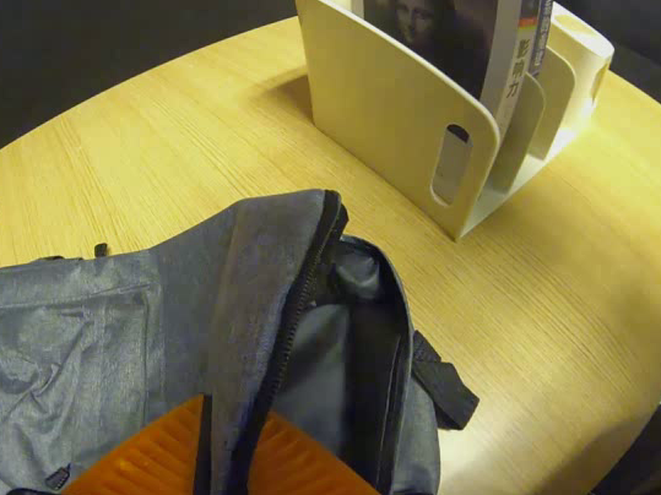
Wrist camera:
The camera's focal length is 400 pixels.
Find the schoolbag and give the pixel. x=71, y=346
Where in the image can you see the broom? Not visible
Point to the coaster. Not in this picture
